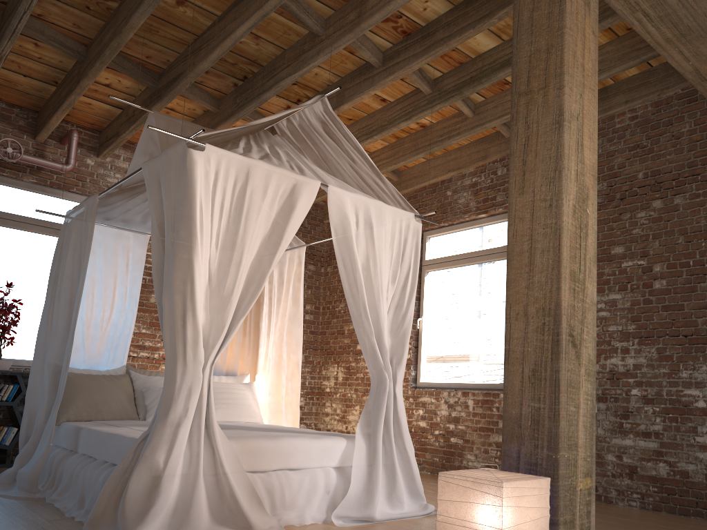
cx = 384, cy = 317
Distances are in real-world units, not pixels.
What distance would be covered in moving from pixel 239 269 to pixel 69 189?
376 cm

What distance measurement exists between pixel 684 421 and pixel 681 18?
2.78 metres

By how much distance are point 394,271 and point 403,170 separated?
325 cm

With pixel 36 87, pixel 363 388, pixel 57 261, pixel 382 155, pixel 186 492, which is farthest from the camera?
pixel 363 388

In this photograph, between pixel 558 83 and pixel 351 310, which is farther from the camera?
pixel 351 310

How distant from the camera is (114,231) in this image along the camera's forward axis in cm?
513

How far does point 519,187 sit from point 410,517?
231 centimetres

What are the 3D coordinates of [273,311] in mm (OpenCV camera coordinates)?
(-1063, -59, 5877)

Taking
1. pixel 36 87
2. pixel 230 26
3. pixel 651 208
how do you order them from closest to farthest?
pixel 230 26 → pixel 651 208 → pixel 36 87

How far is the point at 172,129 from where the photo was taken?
4.10 metres

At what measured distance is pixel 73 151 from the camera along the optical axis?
579 cm

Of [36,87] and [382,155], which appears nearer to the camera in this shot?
[36,87]

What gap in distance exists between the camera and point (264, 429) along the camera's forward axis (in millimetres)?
4452

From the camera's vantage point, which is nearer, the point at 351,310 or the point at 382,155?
the point at 351,310

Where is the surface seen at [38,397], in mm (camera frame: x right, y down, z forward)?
(-2622, 609, 4626)

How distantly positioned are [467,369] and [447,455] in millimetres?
901

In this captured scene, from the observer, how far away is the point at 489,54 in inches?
191

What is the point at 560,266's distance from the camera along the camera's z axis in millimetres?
2521

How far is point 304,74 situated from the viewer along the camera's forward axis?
15.6 ft

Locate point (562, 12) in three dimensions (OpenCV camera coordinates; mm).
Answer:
(778, -1339, 2674)

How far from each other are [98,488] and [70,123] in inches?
169

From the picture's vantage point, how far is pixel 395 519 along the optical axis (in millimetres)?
3869

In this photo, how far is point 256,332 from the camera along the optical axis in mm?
6032
